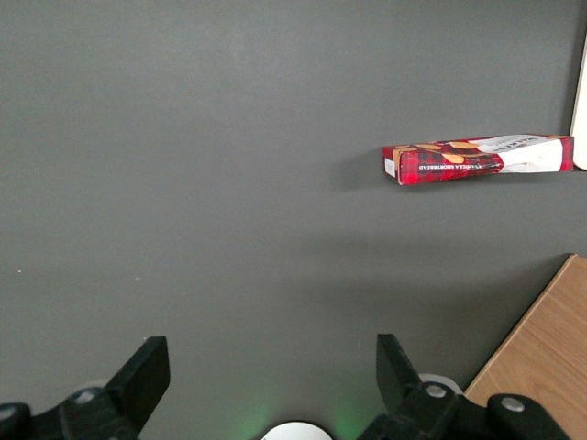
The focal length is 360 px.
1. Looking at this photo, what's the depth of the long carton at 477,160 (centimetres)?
42.6 cm
